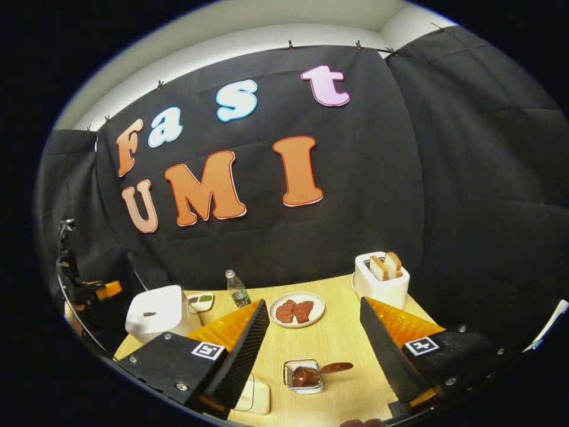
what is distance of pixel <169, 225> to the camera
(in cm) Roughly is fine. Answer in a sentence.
The depth of pixel <169, 225> is 82 cm.
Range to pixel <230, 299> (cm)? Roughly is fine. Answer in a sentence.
In this image, the depth of pixel <230, 299> is roughly 74 cm.
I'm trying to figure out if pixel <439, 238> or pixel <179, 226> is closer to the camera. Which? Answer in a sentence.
In the depth comparison of pixel <439, 238> and pixel <179, 226>, the closer one is pixel <439, 238>.
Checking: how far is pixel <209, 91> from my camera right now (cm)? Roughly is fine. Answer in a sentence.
The distance between the camera and pixel <209, 91> comes out to 67 cm.
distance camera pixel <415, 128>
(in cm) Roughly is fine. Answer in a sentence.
The distance between the lens and pixel <415, 128> is 63 cm.
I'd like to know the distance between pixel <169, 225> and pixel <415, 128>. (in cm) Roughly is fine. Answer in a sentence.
Measured point to point, pixel <169, 225> and pixel <415, 128> are 128 cm apart.
